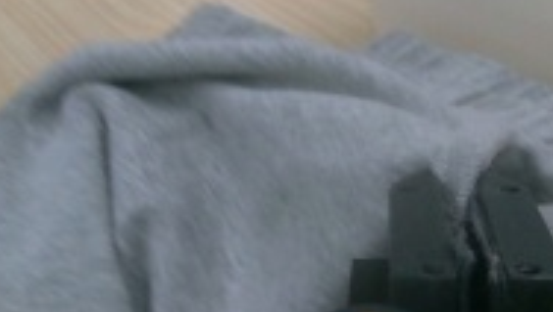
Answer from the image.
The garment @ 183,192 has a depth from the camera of 17.7 cm.
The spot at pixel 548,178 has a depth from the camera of 14.3 cm.
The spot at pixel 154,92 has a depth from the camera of 19.6 cm.
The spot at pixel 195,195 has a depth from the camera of 17.6 cm.
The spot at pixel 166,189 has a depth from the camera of 17.8 cm.
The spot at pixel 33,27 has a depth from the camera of 40.1 cm.
